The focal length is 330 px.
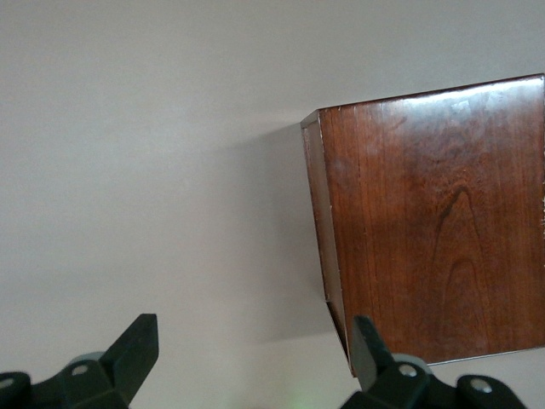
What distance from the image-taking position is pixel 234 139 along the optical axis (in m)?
0.580

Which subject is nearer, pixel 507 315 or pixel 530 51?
pixel 507 315

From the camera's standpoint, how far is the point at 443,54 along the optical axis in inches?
21.94

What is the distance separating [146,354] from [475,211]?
39.0 cm

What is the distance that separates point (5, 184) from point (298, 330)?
60.6cm

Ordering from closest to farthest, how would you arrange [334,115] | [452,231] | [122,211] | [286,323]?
[334,115] → [452,231] → [122,211] → [286,323]

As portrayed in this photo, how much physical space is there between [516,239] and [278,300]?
0.398 meters

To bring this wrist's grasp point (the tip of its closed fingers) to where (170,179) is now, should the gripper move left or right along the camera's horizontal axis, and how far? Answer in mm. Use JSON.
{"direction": "left", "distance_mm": 177}

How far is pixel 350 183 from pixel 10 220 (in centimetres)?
61.7

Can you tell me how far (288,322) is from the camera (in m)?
0.644

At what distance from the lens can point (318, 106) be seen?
0.570m

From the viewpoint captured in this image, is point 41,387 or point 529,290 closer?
point 41,387

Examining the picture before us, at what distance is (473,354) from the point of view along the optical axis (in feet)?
1.390

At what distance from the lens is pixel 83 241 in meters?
0.611

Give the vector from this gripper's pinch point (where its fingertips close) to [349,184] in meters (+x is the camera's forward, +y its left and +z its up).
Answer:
(0.219, -0.097, 0.090)

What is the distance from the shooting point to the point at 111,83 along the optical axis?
0.561m

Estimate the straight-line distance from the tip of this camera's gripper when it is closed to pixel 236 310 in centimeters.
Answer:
49.8

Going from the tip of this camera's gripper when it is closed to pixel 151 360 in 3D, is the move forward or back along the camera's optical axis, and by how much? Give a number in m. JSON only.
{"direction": "back", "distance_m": 0.023}

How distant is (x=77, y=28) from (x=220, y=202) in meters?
0.373

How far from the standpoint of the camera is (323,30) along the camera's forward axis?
54.8 cm

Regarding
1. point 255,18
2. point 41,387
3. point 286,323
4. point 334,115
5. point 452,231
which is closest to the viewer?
point 41,387

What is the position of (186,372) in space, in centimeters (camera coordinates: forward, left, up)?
(66.3, 17.8, -33.3)

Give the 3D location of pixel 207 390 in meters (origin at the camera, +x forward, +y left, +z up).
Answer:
(0.671, 0.139, -0.373)

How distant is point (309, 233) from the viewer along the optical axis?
61.2 cm

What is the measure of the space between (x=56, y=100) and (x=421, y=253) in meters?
0.627

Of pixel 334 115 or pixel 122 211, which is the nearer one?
pixel 334 115

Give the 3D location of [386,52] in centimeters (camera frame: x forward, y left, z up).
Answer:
(55.6, -18.8, 26.4)
